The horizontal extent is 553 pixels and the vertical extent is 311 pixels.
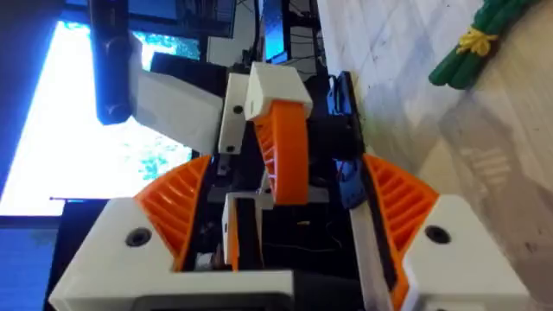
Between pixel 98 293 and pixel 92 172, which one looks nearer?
pixel 98 293

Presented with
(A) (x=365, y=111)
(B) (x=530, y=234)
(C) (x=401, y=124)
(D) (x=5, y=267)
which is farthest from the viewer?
(D) (x=5, y=267)

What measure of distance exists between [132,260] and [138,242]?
12 millimetres

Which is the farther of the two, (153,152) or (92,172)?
(153,152)

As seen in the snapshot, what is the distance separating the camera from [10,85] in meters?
2.488

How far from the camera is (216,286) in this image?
3.75 inches

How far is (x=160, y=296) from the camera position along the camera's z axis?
0.093 meters

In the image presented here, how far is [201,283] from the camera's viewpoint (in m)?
0.096

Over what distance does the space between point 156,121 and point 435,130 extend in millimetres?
263

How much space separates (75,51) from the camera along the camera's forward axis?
10.396 feet

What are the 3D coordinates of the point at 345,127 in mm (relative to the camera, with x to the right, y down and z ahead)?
(89, -33, 437)

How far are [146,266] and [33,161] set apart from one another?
10.677 feet

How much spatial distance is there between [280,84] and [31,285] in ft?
9.033

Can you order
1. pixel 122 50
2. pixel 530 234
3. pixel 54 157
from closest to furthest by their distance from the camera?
pixel 530 234
pixel 122 50
pixel 54 157

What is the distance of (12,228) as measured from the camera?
228.4cm

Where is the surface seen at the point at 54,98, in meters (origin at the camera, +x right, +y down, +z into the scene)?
(-2.069, -0.480, 2.896)

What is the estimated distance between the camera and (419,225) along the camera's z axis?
116 mm

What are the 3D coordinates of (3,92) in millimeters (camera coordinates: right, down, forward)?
(-2112, -444, 2403)

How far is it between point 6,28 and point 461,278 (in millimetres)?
3313

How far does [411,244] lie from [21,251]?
2910mm

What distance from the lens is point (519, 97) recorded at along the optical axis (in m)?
0.220

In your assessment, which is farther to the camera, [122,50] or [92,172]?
[92,172]

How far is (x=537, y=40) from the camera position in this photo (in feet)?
0.691
